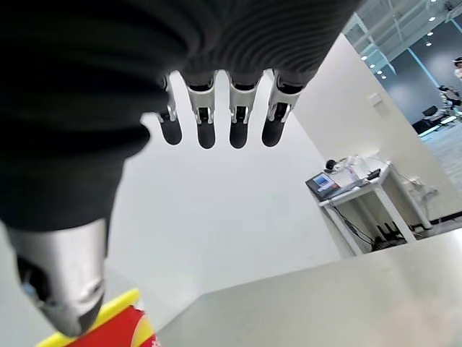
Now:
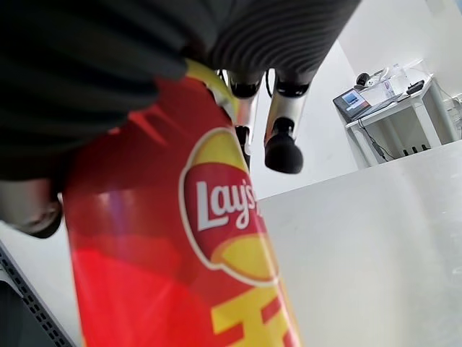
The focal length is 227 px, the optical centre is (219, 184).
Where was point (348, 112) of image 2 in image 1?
[320, 193]
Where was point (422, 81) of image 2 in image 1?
[379, 169]
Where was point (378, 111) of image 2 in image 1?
[345, 193]
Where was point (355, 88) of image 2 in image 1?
[324, 172]
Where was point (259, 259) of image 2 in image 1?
out of view
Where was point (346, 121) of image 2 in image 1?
[319, 200]
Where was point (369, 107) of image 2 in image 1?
[338, 188]
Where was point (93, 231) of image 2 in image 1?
out of view
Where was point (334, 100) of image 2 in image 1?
[307, 182]
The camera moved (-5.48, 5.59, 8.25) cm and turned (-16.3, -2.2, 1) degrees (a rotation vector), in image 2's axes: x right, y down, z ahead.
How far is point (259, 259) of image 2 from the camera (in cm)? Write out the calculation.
Match in image 1: out of view, so can't triangulate
Depth by eye ≈ 6.6 cm
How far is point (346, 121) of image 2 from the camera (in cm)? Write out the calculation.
Match in image 1: (319, 200)
Lens distortion: small
With the camera's turn undone = (319, 200) rotated by (16.3, 2.2, -1) degrees = (332, 132)
Disparity in x = 332 − 346 = -14 px
Pixels from centre = 332 − 219 = 113 px
Depth = (focal length × move right − pixels from centre × move ahead) ÷ disparity = (227 × (-5.48) − 113 × 8.25) ÷ (-14) = (-1243.96 − 932.25) ÷ (-14) = -2176.21 ÷ (-14) = 155.4 cm
